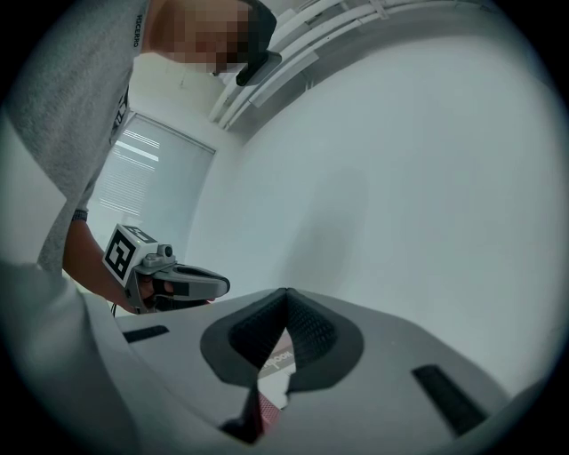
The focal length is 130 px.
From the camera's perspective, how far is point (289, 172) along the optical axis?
2.197ft

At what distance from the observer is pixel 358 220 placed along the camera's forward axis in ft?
1.244

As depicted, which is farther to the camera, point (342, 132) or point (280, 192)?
point (280, 192)

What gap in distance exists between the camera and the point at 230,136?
4.648 ft

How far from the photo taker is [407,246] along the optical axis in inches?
10.68

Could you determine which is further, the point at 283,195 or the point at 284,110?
the point at 284,110

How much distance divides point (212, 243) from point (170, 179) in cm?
74.8

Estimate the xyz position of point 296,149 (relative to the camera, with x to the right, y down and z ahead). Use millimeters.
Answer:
(61, -416, 680)

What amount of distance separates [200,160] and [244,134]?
28.26 inches

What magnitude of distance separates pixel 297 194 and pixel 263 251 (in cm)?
31.1

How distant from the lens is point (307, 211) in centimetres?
52.8

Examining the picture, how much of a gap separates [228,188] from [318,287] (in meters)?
1.282

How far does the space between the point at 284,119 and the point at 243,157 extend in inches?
23.20

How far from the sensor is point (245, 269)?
2.297 ft

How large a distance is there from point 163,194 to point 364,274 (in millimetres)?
1548

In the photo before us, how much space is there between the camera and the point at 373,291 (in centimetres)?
30.1

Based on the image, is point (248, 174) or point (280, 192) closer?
point (280, 192)

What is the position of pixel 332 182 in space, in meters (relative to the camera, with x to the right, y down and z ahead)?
(0.177, -0.160, 0.473)

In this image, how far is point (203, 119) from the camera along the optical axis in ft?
3.875

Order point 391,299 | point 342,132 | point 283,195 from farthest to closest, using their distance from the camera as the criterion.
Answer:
point 283,195
point 342,132
point 391,299

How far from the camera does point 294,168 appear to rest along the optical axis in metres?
0.648

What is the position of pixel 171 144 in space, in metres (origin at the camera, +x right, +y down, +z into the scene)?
(-1.160, -0.823, 0.992)

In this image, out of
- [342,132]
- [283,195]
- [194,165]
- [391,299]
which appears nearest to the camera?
[391,299]
